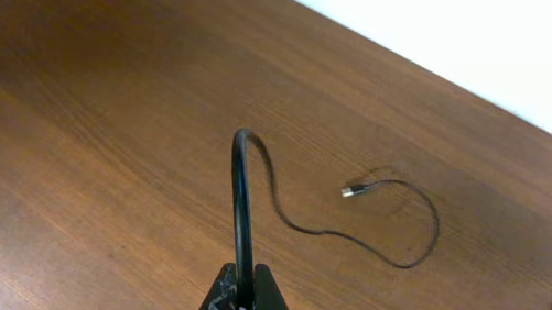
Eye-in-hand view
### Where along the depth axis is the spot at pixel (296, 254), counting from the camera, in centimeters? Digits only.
44.1

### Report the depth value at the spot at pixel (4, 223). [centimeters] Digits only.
40.5

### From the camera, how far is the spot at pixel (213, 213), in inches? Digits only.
17.6

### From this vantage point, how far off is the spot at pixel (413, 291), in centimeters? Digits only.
44.1

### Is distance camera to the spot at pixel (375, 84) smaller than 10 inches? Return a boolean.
False

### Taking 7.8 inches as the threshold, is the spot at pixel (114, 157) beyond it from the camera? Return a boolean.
True

